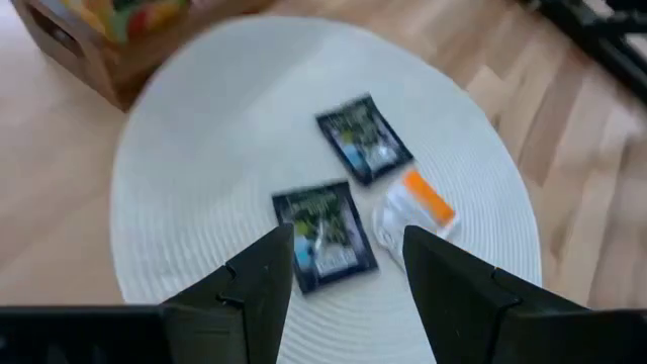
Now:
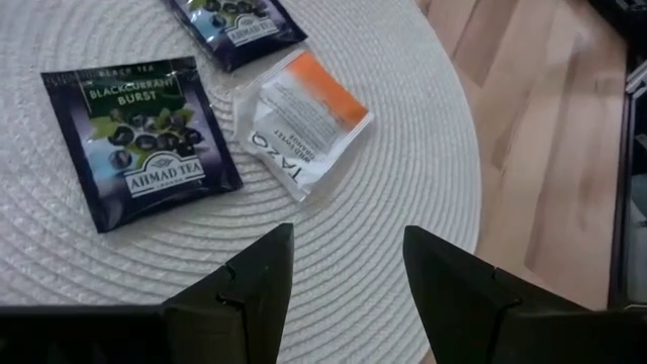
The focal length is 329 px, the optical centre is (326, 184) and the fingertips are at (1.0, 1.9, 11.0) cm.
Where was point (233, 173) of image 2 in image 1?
[372, 259]
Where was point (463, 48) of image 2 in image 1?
[526, 155]
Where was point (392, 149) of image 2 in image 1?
[473, 243]
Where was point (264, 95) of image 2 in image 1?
[389, 204]
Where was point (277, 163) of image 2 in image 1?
[398, 252]
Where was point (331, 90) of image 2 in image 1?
[430, 198]
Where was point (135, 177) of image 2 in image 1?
[319, 260]
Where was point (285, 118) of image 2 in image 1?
[403, 220]
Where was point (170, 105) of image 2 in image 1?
[335, 213]
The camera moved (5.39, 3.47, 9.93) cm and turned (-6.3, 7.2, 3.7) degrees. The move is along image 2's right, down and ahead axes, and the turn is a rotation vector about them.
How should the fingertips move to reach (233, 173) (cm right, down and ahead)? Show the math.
In image 1: (372, 259)
Lens distortion: small
Without the rotation = (372, 259) rotated by (6.3, -7.2, -3.7) degrees = (333, 219)
Disparity in x = 333 - 233 = 100 px
Pixels from centre = 333 - 326 = 7 px
Depth = (focal length × move right - pixels from centre × move ahead) / disparity = (329 × 5.39 - 7 × 9.93) / 100 = (1773.31 - 69.51) / 100 = 1703.8 / 100 = 17.0 cm
Right of the camera = (x - centre x) × depth / focal length = (233 - 326) × 17.0 / 329 = -4.8 cm
Down from the camera = (y - centre y) × depth / focal length = (173 - 184) × 17.0 / 329 = -0.6 cm
From the fingertips = (right, down, depth) - fingertips = (-4.8, -0.6, 17.0) - (1.0, 1.9, 11.0) = (-5.8, -2.5, 6.0) cm
Between the fingers? no
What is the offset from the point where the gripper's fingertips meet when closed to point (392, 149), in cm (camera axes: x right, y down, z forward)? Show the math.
In image 1: (473, 243)
Lens distortion: small
Without the rotation = (473, 243) rotated by (6.3, -7.2, -3.7) degrees = (427, 197)
Disparity in y = 197 - 149 = 48 px
Pixels from centre = 197 - 184 = 13 px
Depth = (focal length × move down - pixels from centre × move ahead) / disparity = (329 × 3.47 - 13 × 9.93) / 48 = (1141.63 - 129.09) / 48 = 1012.54 / 48 = 21.1 cm
Right of the camera = (x - centre x) × depth / focal length = (392 - 326) × 21.1 / 329 = 4.2 cm
Down from the camera = (y - centre y) × depth / focal length = (149 - 184) × 21.1 / 329 = -2.2 cm
From the fingertips = (right, down, depth) - fingertips = (4.2, -2.2, 21.1) - (1.0, 1.9, 11.0) = (3.2, -4.1, 10.1) cm
Between the fingers? no
